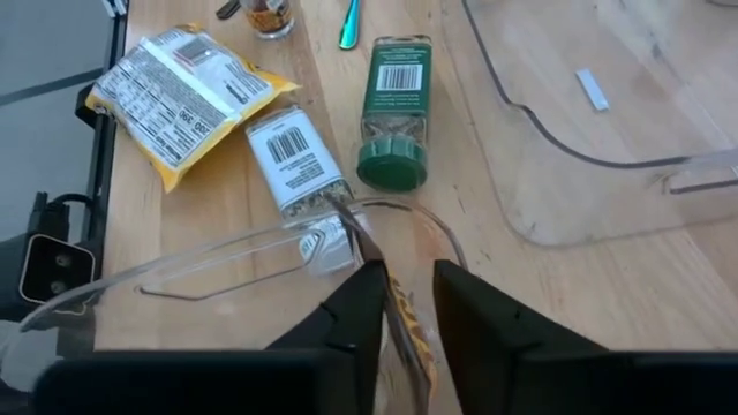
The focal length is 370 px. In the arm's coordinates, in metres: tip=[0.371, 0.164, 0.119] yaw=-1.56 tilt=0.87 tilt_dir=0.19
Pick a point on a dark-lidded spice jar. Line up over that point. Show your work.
Dark-lidded spice jar: at (393, 157)
Where the gripper would land: (433, 339)
Error right in the picture ≈ -0.013 m
Error up in the picture ≈ 0.097 m
Picture right, in the arm's axes = (cos(yaw), sin(yaw)) = (cos(-1.56), sin(-1.56)) = (0.011, -1.000)
Picture up, in the arm's axes = (-sin(yaw), cos(yaw)) = (1.000, 0.011)
Move = error right · picture right + error up · picture up = -0.013 · (0.011, -1.000) + 0.097 · (1.000, 0.011) = (0.097, 0.014) m
New position = tip + move = (0.371, 0.164) + (0.097, 0.014) = (0.468, 0.178) m
Length of the move = √(0.097² + 0.014²) = 0.098 m
Lined up before the move (within 0.02 m)? 0.098 ≥ 0.02, so no
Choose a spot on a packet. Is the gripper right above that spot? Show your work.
Packet: at (180, 91)
Where the gripper would land: (433, 339)
Error right in the picture ≈ -0.170 m
Error up in the picture ≈ 0.173 m
Picture right, in the arm's axes = (cos(yaw), sin(yaw)) = (cos(-1.56), sin(-1.56)) = (0.011, -1.000)
Picture up, in the arm's axes = (-sin(yaw), cos(yaw)) = (1.000, 0.011)
Move = error right · picture right + error up · picture up = -0.170 · (0.011, -1.000) + 0.173 · (1.000, 0.011) = (0.171, 0.172) m
New position = tip + move = (0.371, 0.164) + (0.171, 0.172) = (0.542, 0.336) m
Length of the move = √(0.171² + 0.172²) = 0.243 m
Lined up (within 0.02 m)? 0.243 ≥ 0.02, so no
